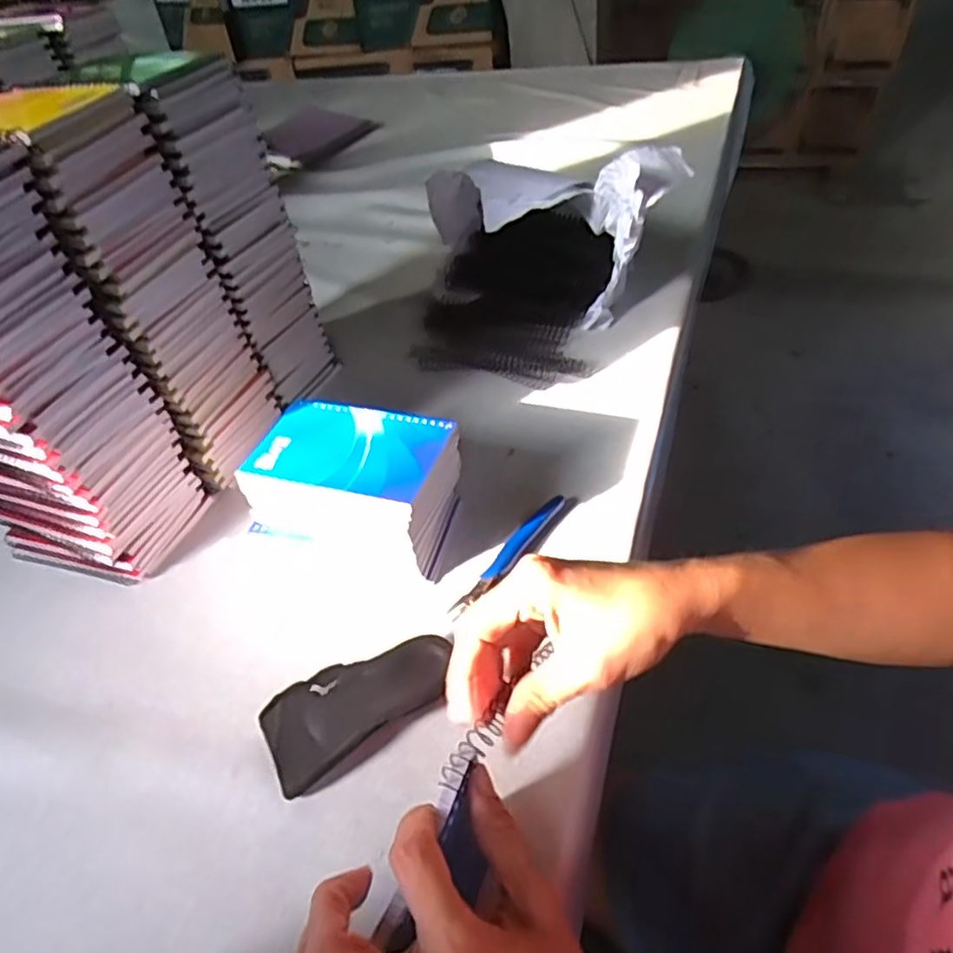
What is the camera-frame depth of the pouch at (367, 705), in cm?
38.9
